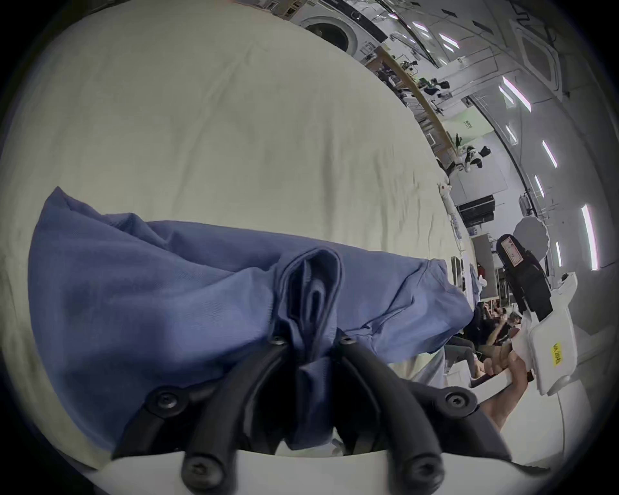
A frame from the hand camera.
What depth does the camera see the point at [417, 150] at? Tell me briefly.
The point at [417, 150] sits 505 mm from the camera.
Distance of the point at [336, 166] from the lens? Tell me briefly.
The depth of the point at [336, 166] is 194 mm.
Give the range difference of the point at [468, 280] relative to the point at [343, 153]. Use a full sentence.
The depth of the point at [468, 280] exceeds that of the point at [343, 153] by 335 mm.
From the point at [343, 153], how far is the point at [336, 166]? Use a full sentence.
A straight line from the point at [343, 153] to the point at [336, 166] would be 34 mm long.
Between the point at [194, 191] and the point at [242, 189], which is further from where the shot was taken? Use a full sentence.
Comparing the point at [194, 191] and the point at [242, 189], the more distant object is the point at [242, 189].
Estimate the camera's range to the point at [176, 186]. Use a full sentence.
Looking through the camera, the point at [176, 186] is about 95 mm away.
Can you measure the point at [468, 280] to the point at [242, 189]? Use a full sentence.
The segment joining the point at [468, 280] and the point at [242, 189] has a length of 820 mm.
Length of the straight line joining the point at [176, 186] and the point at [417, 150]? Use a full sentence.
The point at [417, 150] lies at a distance from the point at [176, 186] of about 682 mm.
